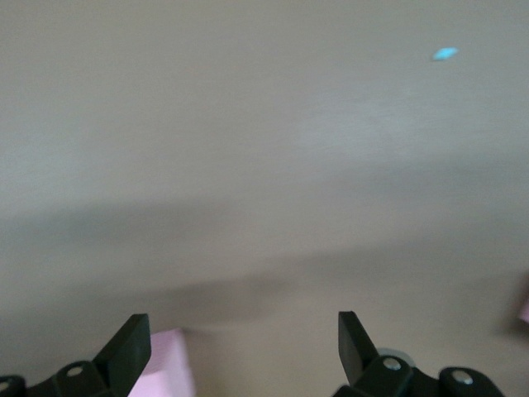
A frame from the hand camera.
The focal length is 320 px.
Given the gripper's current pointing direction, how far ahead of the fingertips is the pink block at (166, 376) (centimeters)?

4.2 cm

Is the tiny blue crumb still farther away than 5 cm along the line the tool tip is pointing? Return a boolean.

True

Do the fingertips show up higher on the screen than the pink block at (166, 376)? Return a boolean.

True

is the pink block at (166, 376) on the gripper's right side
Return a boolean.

False

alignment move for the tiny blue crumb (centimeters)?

Right 16.4 cm, up 17.0 cm

